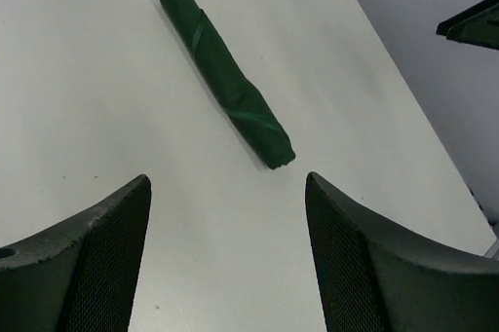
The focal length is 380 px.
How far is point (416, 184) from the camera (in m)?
0.600
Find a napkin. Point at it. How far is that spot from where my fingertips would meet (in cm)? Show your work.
Where the fingertips would meet: pixel (224, 178), depth ≈ 14.9 cm
Napkin: pixel (225, 77), depth ≈ 46.2 cm
Forward = object depth - fingertip depth = 46.2 - 14.9 = 31.3 cm
Right of the fingertips ≈ -0.2 cm
Down from the fingertips ≈ -8.3 cm
Distance = sqrt(forward^2 + right^2 + down^2) = sqrt(31.3^2 + (-0.2)^2 + (-8.3)^2) = 32.4 cm
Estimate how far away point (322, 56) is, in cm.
60.2
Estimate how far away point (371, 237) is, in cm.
8.5
